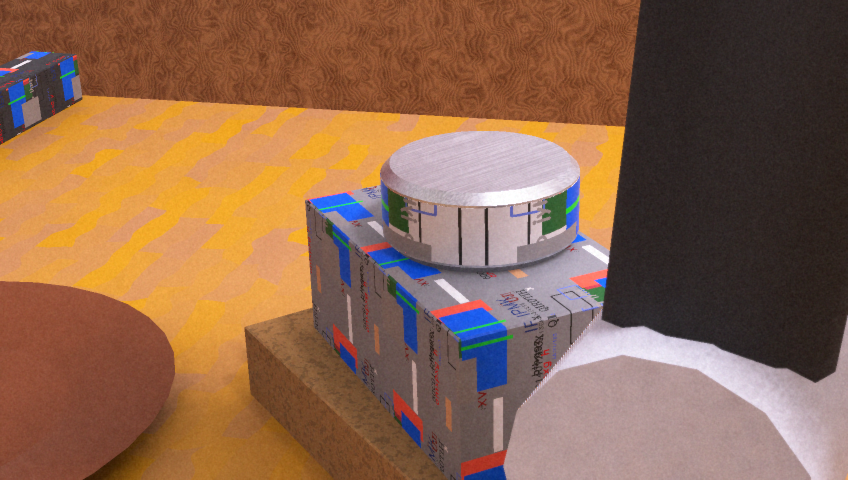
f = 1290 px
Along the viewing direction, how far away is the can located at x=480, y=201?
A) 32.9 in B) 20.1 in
B
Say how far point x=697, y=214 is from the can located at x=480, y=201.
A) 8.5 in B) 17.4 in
A
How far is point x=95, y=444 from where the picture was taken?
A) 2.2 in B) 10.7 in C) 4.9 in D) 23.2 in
D
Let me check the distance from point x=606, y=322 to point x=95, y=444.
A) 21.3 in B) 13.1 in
B
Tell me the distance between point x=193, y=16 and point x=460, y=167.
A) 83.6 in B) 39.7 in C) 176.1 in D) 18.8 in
B
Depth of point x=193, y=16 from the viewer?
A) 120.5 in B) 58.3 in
B
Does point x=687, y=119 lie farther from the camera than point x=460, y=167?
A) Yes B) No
B
